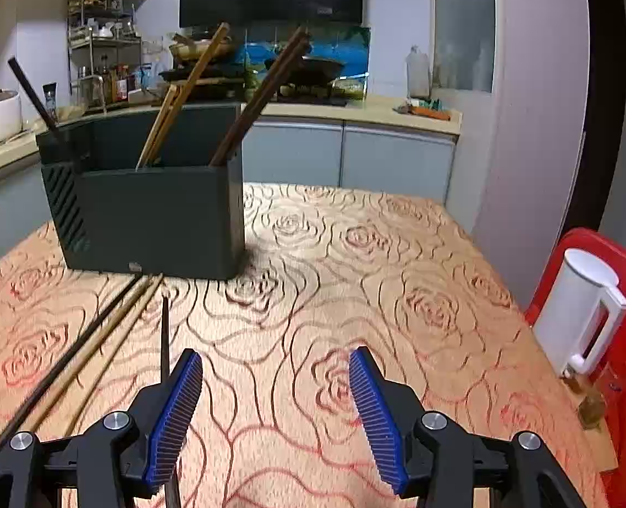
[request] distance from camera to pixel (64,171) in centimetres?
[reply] 25.9 cm
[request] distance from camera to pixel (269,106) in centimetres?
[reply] 103.8 cm
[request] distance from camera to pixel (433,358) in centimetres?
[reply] 24.7 cm
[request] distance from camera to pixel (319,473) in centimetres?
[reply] 16.1 cm
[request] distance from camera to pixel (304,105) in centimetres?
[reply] 103.6 cm
